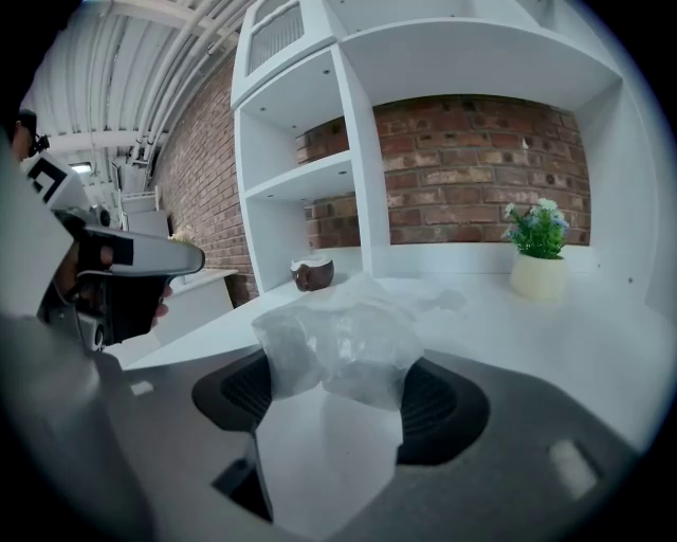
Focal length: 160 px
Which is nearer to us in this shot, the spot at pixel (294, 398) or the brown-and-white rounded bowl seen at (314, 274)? The spot at pixel (294, 398) sits closer.
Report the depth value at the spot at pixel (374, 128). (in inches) 12.4 inches, roughly.
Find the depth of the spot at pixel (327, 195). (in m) Approximately 0.442 metres.
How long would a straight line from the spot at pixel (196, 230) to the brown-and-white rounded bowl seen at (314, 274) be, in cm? Roughly 142.2 centimetres.
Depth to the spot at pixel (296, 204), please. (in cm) Depth: 47.5 centimetres.
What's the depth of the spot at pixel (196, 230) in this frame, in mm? Estimated at 1096 millimetres.
